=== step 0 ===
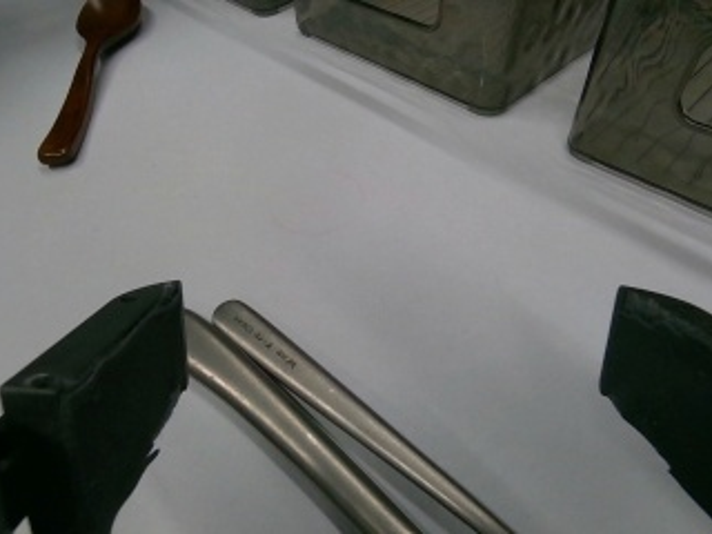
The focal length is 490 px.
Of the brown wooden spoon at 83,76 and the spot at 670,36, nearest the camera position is the spot at 670,36.
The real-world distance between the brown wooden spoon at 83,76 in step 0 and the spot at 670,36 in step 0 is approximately 27.5cm.
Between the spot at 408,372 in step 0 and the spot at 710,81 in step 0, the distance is 14.3cm.
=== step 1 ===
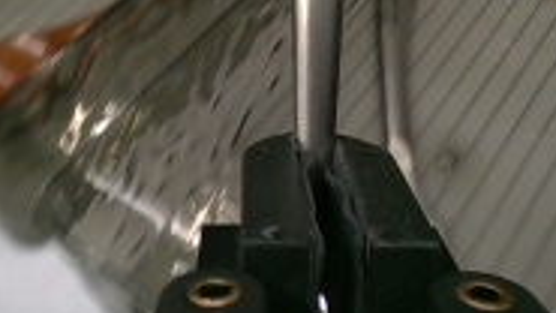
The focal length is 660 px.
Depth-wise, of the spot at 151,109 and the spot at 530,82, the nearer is the spot at 151,109.
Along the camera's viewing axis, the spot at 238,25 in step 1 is 26.5cm out.
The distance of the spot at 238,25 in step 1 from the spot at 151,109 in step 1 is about 5.0cm.
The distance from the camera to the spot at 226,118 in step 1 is 26.9cm.
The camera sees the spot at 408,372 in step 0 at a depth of 14.7cm.
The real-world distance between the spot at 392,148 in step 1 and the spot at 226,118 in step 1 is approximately 6.9cm.
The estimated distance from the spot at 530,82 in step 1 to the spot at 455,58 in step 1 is 3.4cm.
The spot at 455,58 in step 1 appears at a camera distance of 29.8cm.
